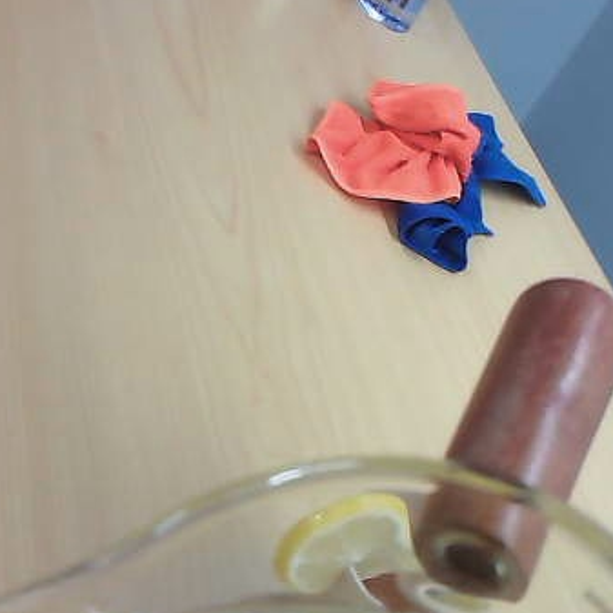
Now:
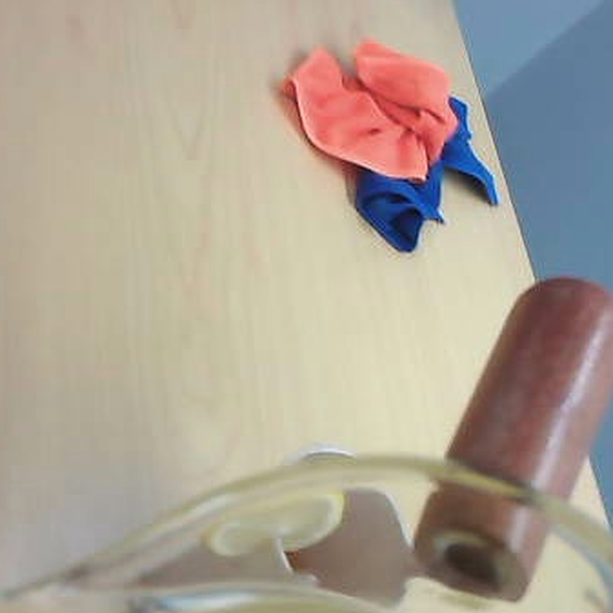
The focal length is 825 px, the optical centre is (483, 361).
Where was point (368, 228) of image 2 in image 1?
[416, 257]
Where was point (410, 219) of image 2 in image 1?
[453, 238]
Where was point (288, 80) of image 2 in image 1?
[309, 138]
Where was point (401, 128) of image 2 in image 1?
[426, 154]
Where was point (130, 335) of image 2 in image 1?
[202, 409]
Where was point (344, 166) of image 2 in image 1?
[381, 204]
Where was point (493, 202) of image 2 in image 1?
[541, 203]
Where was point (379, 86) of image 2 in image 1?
[396, 120]
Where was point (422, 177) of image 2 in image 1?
[458, 195]
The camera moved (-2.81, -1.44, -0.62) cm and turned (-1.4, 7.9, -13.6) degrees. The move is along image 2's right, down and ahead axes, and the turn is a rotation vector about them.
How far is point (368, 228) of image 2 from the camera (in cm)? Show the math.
Same point in image 1: (416, 257)
Lens distortion: small
Without the rotation = (416, 257) rotated by (1.4, -7.9, 13.6) degrees = (330, 208)
Parallax in x = 330 − 368 = -38 px
Pixels from centre = 330 − 483 = -153 px
Depth = (focal length × move right − pixels from centre × move ahead) ÷ parallax = (825 × (-2.81) − (-153) × (-0.62)) ÷ (-38) = (-2318.25 − 94.86) ÷ (-38) = -2413.11 ÷ (-38) = 63.5 cm
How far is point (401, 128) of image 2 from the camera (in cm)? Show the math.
Same point in image 1: (426, 154)
Lens distortion: small
Without the rotation = (426, 154) rotated by (1.4, -7.9, 13.6) degrees = (365, 108)
Parallax in x = 365 − 401 = -36 px
Pixels from centre = 365 − 483 = -118 px
Depth = (focal length × move right − pixels from centre × move ahead) ÷ parallax = (825 × (-2.81) − (-118) × (-0.62)) ÷ (-36) = (-2318.25 − 73.16) ÷ (-36) = -2391.41 ÷ (-36) = 66.4 cm
